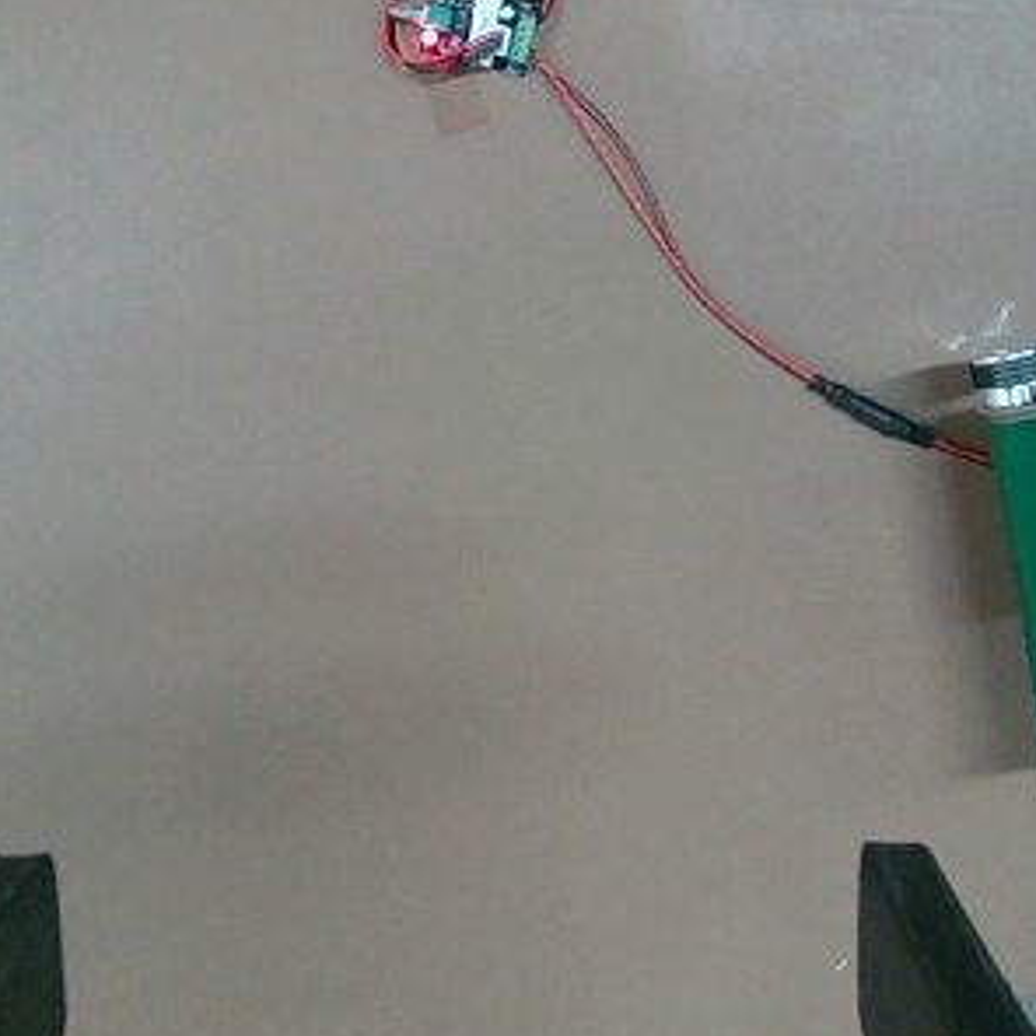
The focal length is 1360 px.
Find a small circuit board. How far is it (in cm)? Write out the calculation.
Position in the image: (484, 19)
Edge pixels: (424, 11), (537, 37)
Size in pixels = sqrt((537 - 424)^2 + (37 - 11)^2) = 116 px
Actual size: about 5.1 cm
Depth = focal length * actual size / size in pixels = 1360 * 5.1 / 116 = 59.8 cm
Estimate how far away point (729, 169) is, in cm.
60.0
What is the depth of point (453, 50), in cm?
59.3
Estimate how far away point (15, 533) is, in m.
0.639
